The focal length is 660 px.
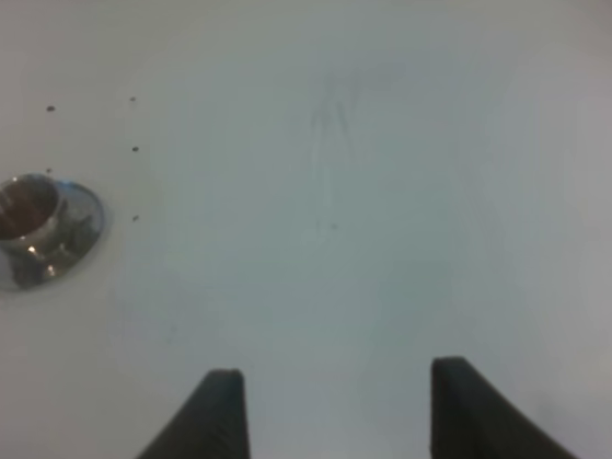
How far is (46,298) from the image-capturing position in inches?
12.80

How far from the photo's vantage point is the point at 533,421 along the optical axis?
0.258 meters

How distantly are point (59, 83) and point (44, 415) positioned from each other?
0.766 ft

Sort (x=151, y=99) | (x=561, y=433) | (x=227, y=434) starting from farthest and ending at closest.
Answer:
(x=151, y=99), (x=561, y=433), (x=227, y=434)

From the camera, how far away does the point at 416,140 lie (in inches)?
14.29

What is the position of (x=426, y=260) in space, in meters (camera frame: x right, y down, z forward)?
(0.057, 0.015, 0.313)

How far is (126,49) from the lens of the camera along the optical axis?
44.9cm

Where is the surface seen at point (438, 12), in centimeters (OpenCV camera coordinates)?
(8.7, -14.2, 43.4)

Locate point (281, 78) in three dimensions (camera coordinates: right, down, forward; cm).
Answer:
(-1.5, -9.4, 41.0)

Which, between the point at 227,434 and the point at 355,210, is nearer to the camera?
the point at 227,434

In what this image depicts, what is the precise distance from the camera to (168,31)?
17.99 inches

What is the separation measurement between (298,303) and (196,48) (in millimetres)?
217

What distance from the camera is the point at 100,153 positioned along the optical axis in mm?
386

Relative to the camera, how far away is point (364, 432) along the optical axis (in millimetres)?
265

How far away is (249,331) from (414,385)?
77mm

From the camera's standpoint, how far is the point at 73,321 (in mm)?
315

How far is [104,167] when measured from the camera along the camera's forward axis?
1.242 feet

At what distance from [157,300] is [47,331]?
0.052 metres

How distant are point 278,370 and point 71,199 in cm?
15.4

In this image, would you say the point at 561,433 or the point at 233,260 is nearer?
the point at 561,433

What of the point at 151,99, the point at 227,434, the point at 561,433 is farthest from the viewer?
the point at 151,99

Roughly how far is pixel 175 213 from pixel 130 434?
0.119 meters
